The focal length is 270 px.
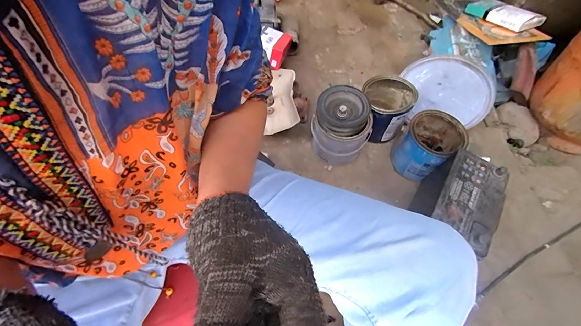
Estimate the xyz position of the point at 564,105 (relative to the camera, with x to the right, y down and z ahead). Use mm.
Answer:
(798, -169, 793)

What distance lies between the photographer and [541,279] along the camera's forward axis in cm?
70.8

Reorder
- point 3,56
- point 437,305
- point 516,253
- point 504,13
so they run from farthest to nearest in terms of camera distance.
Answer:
point 504,13 > point 516,253 > point 437,305 > point 3,56

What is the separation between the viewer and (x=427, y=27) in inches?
47.51

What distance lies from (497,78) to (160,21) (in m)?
1.139

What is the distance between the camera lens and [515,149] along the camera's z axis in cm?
89.1

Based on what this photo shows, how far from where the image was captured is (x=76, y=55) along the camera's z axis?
6.38 inches

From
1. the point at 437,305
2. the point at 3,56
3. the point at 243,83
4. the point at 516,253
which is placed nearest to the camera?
the point at 3,56

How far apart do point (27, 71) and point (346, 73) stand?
103.7 centimetres

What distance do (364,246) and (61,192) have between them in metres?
0.313

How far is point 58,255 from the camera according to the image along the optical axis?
277 mm

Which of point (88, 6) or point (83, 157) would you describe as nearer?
point (88, 6)

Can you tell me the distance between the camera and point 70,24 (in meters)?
0.152

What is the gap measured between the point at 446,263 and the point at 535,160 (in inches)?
33.63

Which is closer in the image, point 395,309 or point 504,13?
point 395,309

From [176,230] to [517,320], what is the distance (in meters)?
0.820

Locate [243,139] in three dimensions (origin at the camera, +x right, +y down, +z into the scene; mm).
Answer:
(-49, -24, 282)

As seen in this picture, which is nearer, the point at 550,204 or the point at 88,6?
the point at 88,6

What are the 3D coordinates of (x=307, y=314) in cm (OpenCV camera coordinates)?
(1.0, 8.4, 15.1)

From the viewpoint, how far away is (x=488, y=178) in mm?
617

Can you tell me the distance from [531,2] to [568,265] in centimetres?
84.9

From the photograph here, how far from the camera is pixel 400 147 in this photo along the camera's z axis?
79.9cm

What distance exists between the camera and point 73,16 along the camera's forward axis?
0.150 metres
